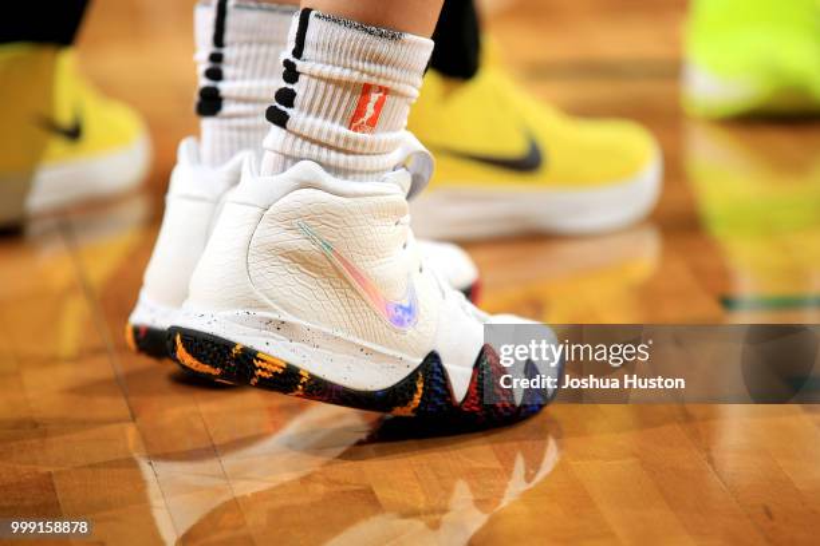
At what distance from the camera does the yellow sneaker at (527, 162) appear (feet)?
6.0

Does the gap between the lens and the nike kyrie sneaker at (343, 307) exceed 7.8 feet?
No

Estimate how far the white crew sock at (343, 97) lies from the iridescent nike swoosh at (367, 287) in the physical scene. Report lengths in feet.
0.4

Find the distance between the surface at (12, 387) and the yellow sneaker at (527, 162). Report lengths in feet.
1.9

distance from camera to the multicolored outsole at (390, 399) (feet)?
4.4

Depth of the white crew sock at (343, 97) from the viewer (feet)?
4.2

